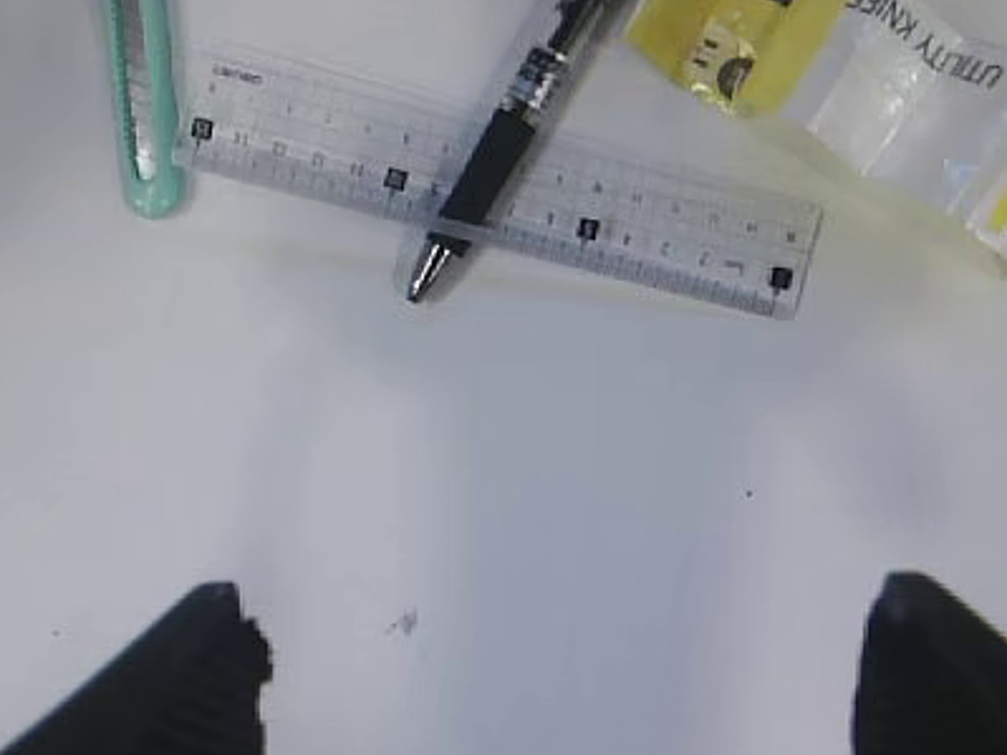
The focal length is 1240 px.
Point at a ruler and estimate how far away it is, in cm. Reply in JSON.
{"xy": [283, 124], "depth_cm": 31.2}
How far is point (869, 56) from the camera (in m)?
0.281
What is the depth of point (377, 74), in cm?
32.9
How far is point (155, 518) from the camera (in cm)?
32.7
